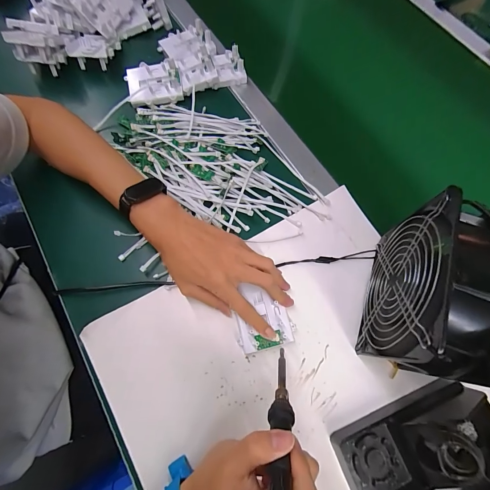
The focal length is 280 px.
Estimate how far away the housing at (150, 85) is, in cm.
44.1
